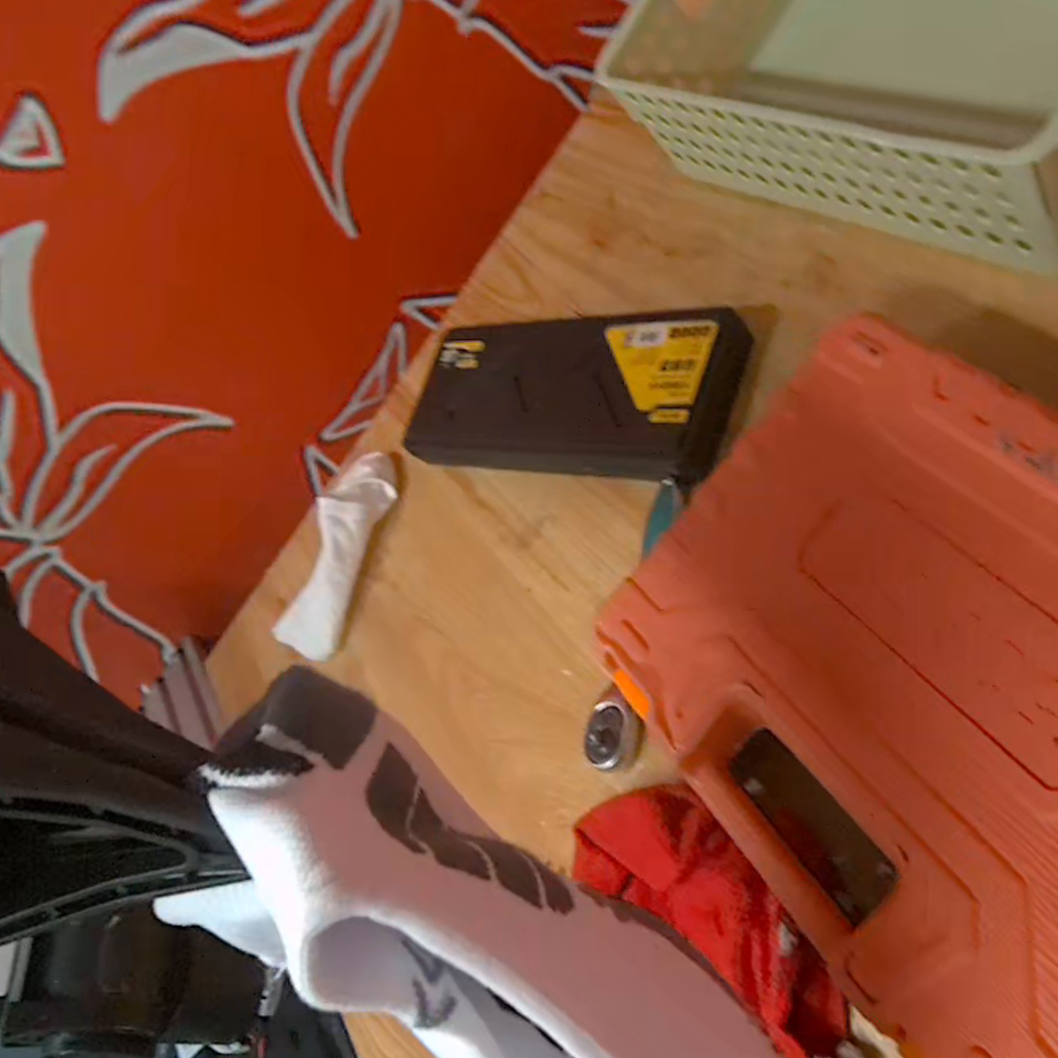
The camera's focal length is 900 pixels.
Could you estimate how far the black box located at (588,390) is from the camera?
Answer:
20.6 inches
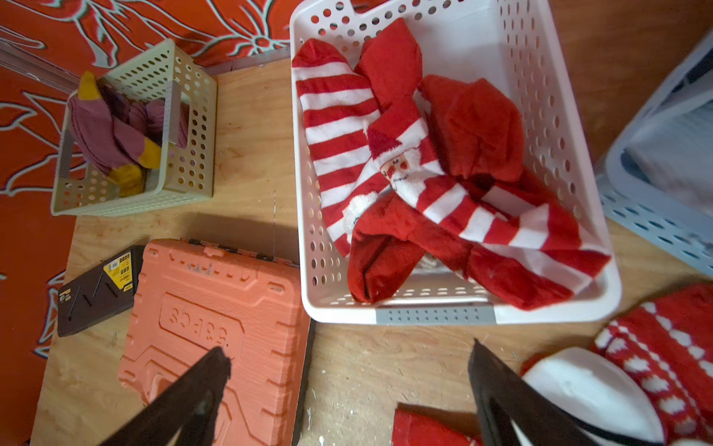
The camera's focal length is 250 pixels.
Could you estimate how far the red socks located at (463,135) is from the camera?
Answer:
7.1 inches
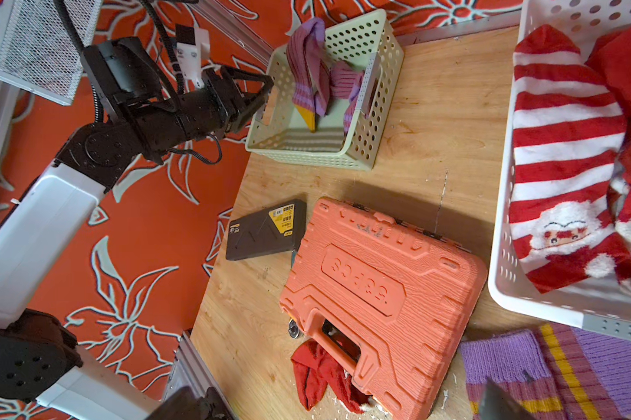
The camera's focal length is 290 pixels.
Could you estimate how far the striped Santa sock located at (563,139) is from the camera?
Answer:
9.7 inches
